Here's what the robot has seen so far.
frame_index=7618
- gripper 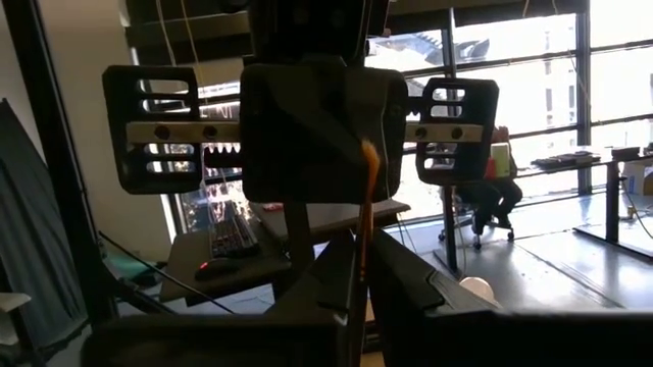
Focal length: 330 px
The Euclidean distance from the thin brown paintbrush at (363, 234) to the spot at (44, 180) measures 3.2 meters.
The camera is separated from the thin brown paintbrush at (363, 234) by 0.1 meters.
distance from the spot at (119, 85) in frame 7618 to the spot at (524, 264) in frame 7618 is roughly 3.0 meters
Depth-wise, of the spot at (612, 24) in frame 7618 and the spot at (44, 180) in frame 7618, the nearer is the spot at (44, 180) in frame 7618.
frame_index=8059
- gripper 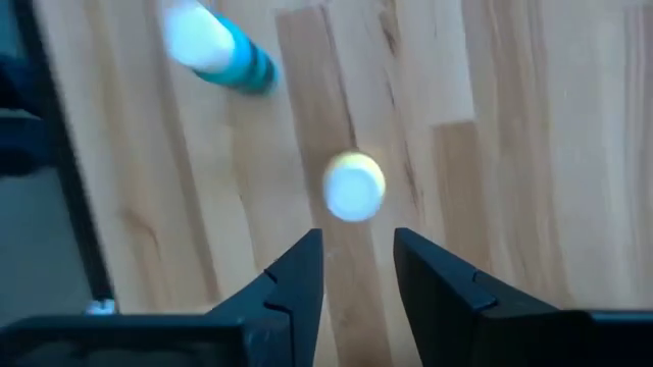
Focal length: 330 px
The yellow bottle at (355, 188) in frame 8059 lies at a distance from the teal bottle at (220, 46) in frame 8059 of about 0.1 meters.
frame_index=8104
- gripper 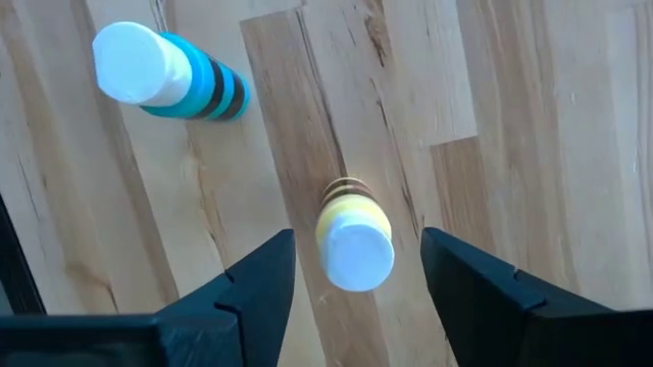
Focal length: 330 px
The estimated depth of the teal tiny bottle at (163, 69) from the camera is 0.1 meters.
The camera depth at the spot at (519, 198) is 0.2 meters.
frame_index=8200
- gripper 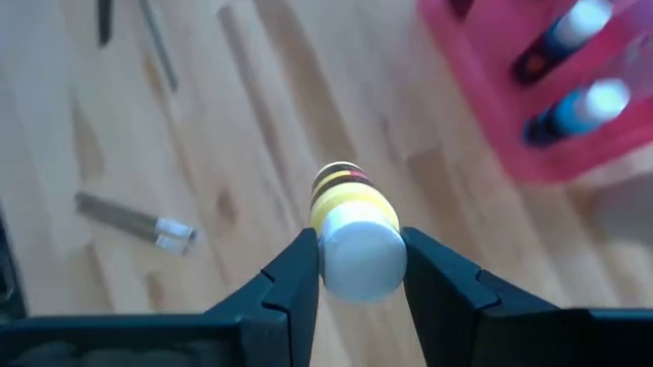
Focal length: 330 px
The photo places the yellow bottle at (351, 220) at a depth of 0.1 meters.
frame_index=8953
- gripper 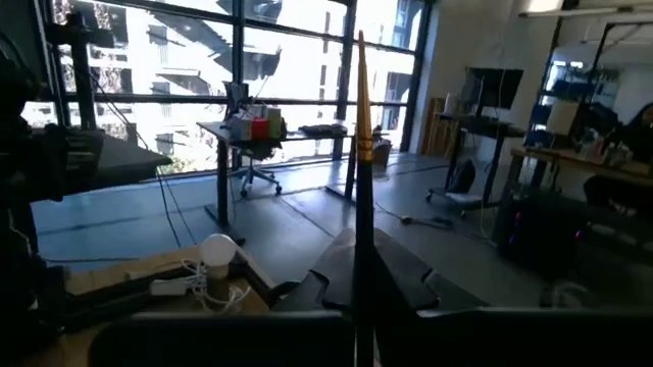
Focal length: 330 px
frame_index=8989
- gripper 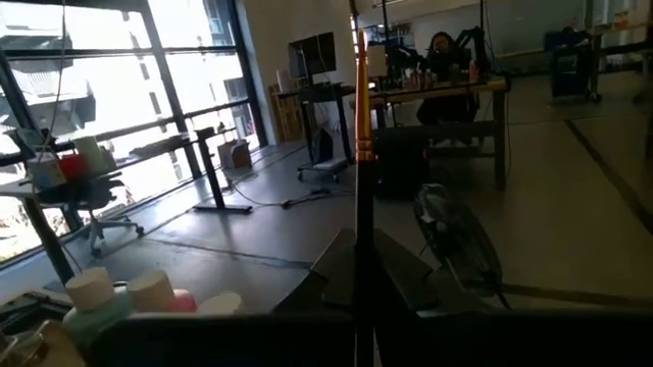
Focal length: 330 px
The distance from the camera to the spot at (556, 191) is 2.5 meters.
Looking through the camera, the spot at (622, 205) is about 2.2 meters away.
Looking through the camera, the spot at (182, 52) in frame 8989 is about 4.3 meters away.
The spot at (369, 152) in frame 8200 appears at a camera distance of 0.4 meters.
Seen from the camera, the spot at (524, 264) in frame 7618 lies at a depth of 2.6 meters.
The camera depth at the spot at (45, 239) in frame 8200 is 0.4 meters.
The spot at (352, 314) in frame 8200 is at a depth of 0.3 meters.
